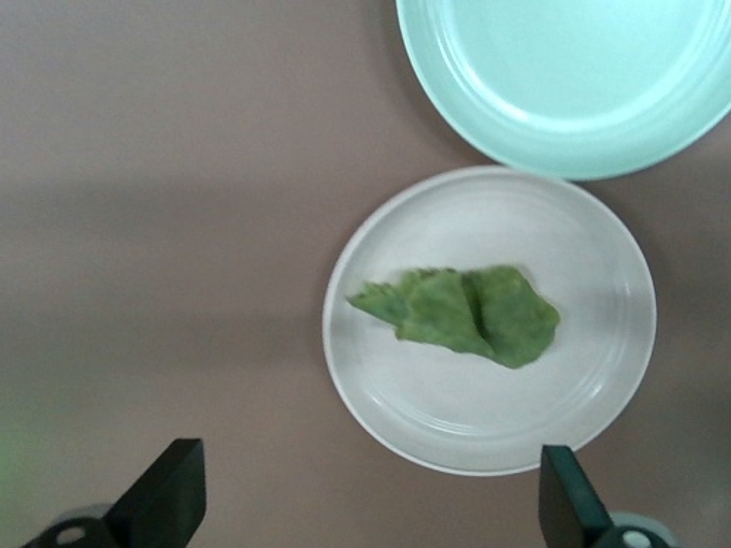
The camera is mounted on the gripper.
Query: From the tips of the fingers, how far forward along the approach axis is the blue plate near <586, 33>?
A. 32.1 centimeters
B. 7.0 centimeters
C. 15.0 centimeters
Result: C.
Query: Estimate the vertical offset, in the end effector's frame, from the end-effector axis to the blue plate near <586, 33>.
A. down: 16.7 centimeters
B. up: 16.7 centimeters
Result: B.
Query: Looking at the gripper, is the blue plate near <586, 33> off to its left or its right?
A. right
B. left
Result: A.
